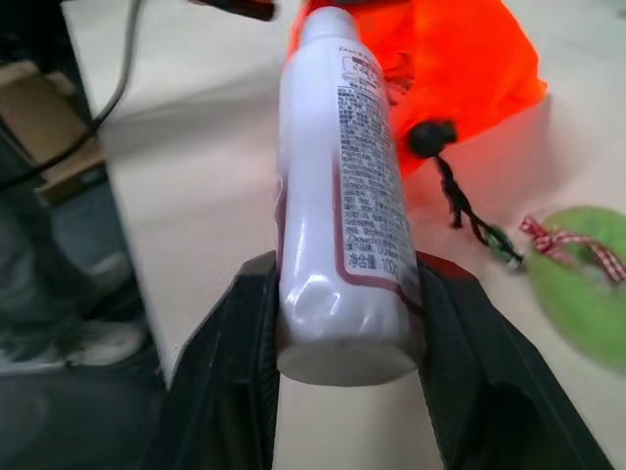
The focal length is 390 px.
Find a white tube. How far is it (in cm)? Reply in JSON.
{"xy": [337, 206], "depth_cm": 7.9}
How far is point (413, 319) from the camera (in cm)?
7.3
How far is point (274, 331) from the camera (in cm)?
7.3
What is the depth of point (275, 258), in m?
0.089
